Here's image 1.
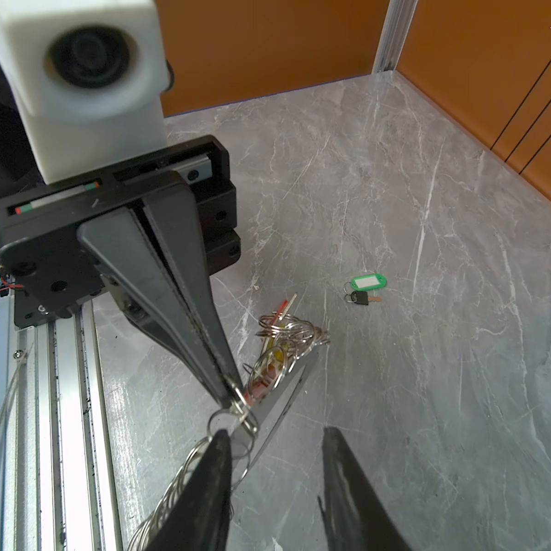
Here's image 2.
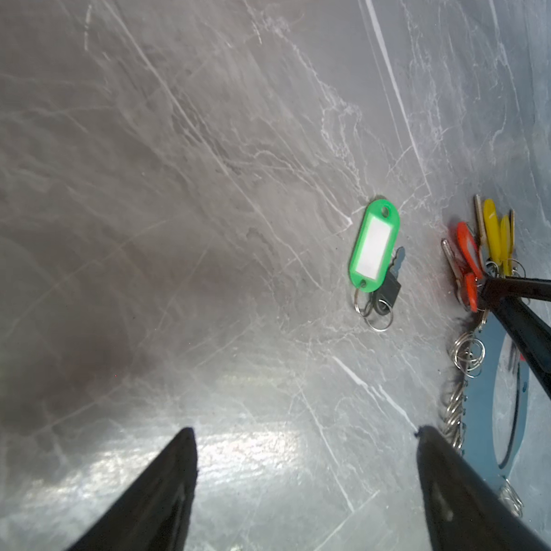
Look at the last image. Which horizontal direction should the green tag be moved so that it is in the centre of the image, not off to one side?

left

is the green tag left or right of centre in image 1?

right

